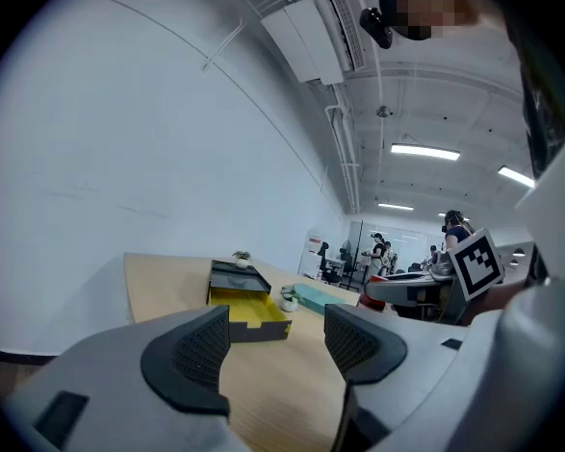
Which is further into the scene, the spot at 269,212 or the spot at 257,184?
The spot at 269,212
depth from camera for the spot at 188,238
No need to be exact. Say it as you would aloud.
Eighty-six centimetres
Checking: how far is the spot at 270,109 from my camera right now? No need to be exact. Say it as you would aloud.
One hundred thirty-four centimetres
